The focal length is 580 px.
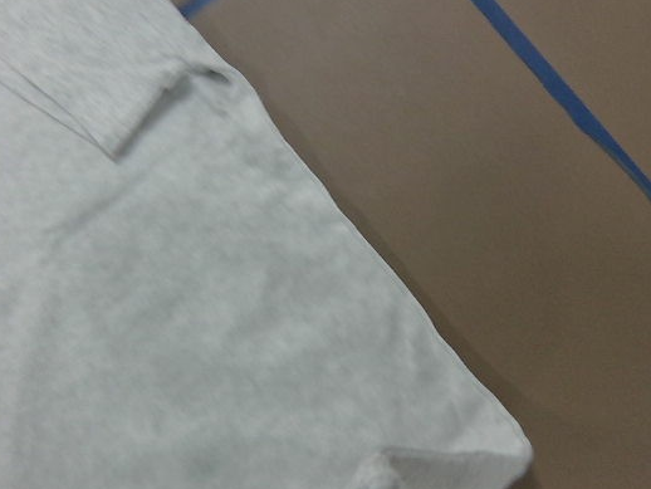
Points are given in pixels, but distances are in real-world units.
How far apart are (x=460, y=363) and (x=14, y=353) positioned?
228 millimetres

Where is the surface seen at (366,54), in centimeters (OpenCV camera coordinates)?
(2.2, -10.2, 31.0)

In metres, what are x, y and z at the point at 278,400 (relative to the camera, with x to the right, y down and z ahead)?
(-0.022, 0.074, 0.279)

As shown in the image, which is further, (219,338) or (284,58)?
(284,58)

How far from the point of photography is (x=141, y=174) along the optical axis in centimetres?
31.5

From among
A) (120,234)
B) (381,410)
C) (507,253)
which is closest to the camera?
(381,410)

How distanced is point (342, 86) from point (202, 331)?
14.8 centimetres

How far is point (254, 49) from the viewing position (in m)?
0.321

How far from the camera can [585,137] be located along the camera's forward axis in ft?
0.941

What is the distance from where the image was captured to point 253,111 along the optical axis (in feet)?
1.015

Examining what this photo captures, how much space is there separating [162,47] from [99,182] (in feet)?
0.275

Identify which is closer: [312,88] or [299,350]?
[299,350]

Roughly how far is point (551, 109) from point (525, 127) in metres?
0.015

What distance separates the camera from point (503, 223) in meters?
0.290

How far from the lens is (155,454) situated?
285 millimetres

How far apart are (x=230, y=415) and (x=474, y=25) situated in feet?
0.767

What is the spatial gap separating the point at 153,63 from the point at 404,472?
0.247 metres

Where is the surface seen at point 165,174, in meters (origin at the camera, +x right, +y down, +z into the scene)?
(-0.086, -0.038, 0.313)

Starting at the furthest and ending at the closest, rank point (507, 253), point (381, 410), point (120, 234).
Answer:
point (120, 234) > point (507, 253) > point (381, 410)

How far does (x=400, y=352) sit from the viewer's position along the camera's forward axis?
272mm

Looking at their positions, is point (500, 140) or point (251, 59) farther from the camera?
point (251, 59)

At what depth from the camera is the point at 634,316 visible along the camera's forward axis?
10.81 inches

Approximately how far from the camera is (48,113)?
0.331m
